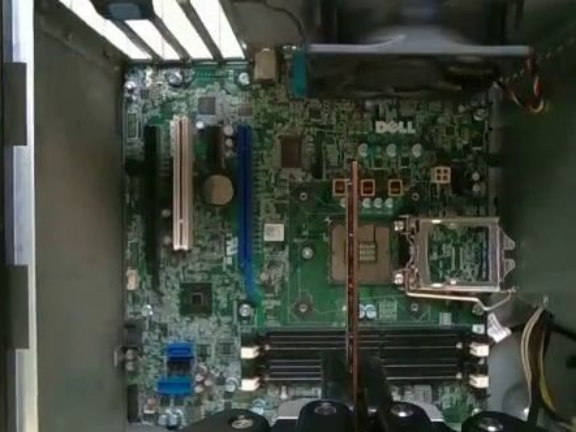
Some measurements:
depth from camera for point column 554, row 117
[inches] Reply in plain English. The z-distance from the camera to point column 554, row 117 is 10.4 in.
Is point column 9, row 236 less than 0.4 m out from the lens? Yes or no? yes
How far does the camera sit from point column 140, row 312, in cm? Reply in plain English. The range from the camera to point column 140, row 312 is 35.4 cm.
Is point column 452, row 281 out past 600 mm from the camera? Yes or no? no
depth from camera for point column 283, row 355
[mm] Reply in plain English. Point column 283, row 355 is at a depth of 345 mm.
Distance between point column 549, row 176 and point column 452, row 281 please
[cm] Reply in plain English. Between point column 549, row 176 and point column 452, row 281, the distance is 9.4 cm.
